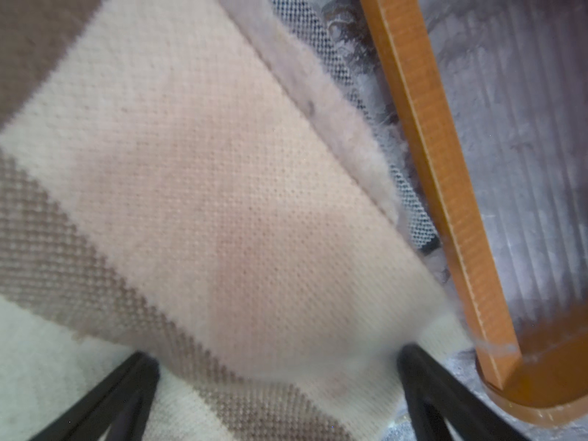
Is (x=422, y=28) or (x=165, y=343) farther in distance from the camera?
(x=422, y=28)

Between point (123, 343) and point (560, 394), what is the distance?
0.20m

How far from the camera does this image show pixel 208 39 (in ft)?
0.21

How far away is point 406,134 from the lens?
12.3 centimetres

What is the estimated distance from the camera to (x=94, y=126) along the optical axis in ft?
0.20

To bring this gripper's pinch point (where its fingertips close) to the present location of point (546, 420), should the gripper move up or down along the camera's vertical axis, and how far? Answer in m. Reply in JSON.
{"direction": "down", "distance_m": 0.042}

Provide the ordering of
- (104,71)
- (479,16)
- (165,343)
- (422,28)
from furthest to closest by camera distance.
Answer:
(479,16) > (422,28) > (165,343) > (104,71)

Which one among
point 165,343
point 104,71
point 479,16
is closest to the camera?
point 104,71

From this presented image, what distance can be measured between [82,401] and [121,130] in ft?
0.23

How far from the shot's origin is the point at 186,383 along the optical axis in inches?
3.57

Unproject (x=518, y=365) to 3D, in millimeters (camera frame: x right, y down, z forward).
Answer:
(123, 75, 147)

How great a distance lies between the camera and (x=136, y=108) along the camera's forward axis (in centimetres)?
6.4

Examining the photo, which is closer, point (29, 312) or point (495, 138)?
point (29, 312)

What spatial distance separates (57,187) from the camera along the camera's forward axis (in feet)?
0.21

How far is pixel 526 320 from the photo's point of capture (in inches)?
6.50

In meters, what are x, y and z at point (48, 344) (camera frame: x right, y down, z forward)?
(-0.084, 0.040, 0.079)

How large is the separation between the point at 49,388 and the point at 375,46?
191 mm

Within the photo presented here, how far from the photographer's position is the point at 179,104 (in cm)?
6.6

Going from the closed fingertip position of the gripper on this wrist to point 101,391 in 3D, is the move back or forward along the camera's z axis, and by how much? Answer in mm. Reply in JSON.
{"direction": "back", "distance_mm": 29}

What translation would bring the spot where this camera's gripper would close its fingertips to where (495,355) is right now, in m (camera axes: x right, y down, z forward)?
(0.114, 0.018, 0.046)

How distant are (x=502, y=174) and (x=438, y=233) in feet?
0.17

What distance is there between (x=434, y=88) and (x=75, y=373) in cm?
17.9

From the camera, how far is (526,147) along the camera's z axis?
0.15 metres

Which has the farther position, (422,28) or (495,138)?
(495,138)

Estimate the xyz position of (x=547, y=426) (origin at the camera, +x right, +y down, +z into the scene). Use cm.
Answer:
(12.4, 9.4, 13.2)

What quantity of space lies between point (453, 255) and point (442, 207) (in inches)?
1.02

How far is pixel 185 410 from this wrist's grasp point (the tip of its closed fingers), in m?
0.04
